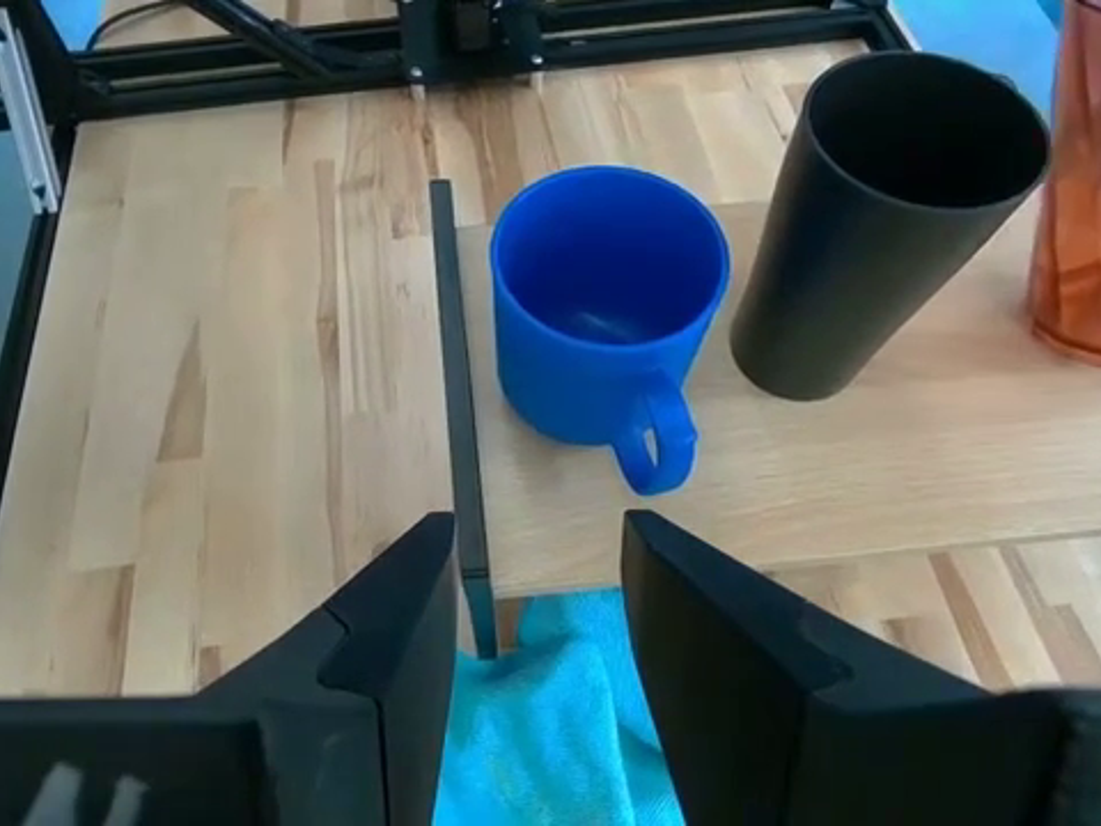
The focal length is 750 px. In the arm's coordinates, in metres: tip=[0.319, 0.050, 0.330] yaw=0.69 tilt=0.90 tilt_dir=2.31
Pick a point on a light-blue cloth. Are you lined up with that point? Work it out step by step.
Light-blue cloth: pixel (551, 753)
Spot straight below the gripper: (532, 769)
Offset right in the picture ≈ 0.010 m
Offset up in the picture ≈ 0.007 m
Picture right, in the arm's axes = (cos(yaw), sin(yaw)) = (cos(0.69), sin(0.69)) = (0.771, 0.637)
Picture up, in the arm's axes = (-sin(yaw), cos(yaw)) = (-0.637, 0.771)
Move = offset right × picture right + offset up × picture up = 0.010 × (0.771, 0.637) + 0.007 × (-0.637, 0.771) = (0.003, 0.012) m
Goal = tip + move = (0.319, 0.050) + (0.003, 0.012) = (0.322, 0.062) m
Length of the move = √(0.003² + 0.012²) = 0.012 m
Lined up (within 0.02 m)? 0.012 < 0.02, so yes
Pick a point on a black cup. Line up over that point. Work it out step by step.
Black cup: pixel (918, 145)
Spot straight below the gripper: (532, 769)
Offset right in the picture ≈ 0.147 m
Offset up in the picture ≈ 0.186 m
Picture right, in the arm's axes = (cos(yaw), sin(yaw)) = (cos(0.69), sin(0.69)) = (0.771, 0.637)
Picture up, in the arm's axes = (-sin(yaw), cos(yaw)) = (-0.637, 0.771)
Move = offset right × picture right + offset up × picture up = 0.147 × (0.771, 0.637) + 0.186 × (-0.637, 0.771) = (-0.005, 0.237) m
Goal = tip + move = (0.319, 0.050) + (-0.005, 0.237) = (0.314, 0.287) m
Length of the move = √((-0.005)² + 0.237²) = 0.237 m
Lined up before the move (within 0.02 m)? 0.237 ≥ 0.02, so no
